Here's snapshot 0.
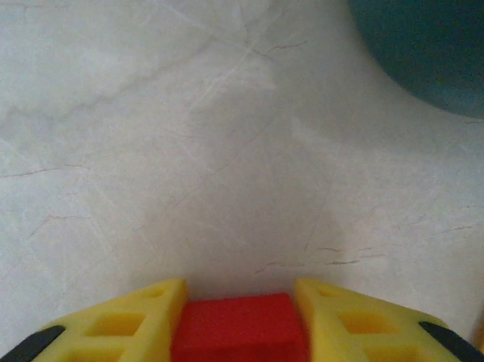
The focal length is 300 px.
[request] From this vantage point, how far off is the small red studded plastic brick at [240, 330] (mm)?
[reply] 75 millimeters
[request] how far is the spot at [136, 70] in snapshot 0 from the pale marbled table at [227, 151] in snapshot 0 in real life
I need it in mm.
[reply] 34 millimeters
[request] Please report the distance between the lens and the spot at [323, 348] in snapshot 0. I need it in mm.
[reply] 64 millimeters
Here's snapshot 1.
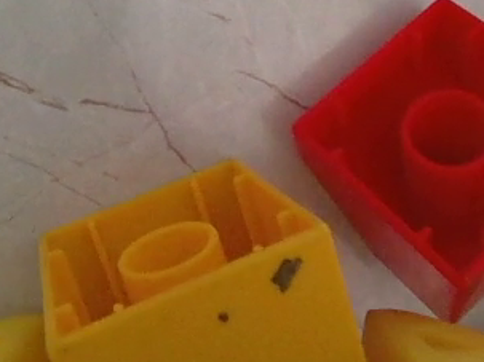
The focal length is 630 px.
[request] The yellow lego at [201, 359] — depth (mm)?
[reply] 67 millimeters
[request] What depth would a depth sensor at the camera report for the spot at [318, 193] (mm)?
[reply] 104 millimeters
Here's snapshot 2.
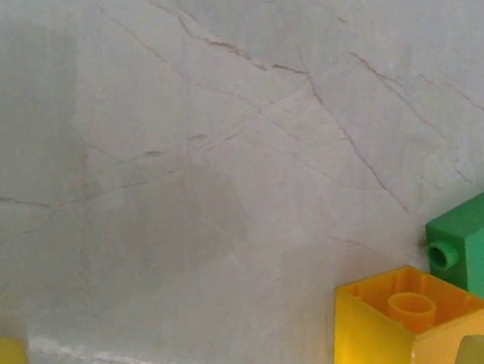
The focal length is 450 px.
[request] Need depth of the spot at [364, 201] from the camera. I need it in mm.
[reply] 136 millimeters
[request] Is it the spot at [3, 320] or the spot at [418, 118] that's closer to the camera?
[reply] the spot at [3, 320]
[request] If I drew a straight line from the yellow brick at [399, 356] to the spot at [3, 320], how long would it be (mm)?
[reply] 98 millimeters
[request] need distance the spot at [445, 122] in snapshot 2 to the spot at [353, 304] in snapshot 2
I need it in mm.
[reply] 65 millimeters
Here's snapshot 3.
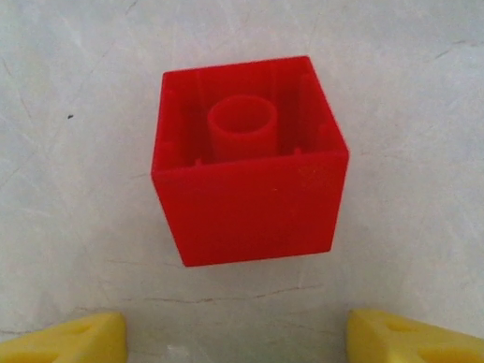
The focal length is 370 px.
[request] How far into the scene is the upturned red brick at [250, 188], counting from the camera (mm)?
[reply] 62 millimeters
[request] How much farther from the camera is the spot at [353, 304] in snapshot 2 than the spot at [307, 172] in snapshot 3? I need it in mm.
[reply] 72 millimeters
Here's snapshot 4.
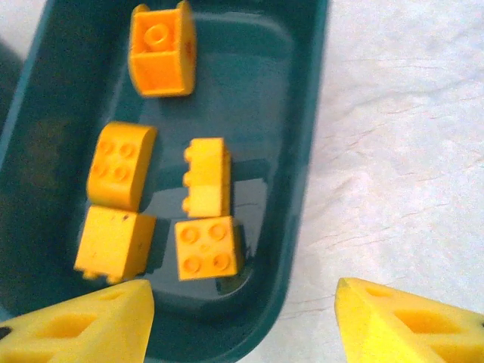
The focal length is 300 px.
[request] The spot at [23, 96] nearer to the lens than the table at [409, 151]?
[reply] yes
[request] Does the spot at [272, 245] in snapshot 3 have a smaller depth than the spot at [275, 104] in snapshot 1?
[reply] yes
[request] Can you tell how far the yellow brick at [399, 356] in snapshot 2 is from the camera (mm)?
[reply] 119 millimeters
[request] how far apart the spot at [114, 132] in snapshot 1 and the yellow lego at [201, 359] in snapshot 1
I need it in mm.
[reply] 37 millimeters
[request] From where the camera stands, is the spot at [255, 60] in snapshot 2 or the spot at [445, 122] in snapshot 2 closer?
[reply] the spot at [255, 60] in snapshot 2
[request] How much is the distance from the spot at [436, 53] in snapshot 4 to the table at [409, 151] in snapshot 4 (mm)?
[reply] 77 millimeters
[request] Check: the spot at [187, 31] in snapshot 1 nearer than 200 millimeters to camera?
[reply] yes
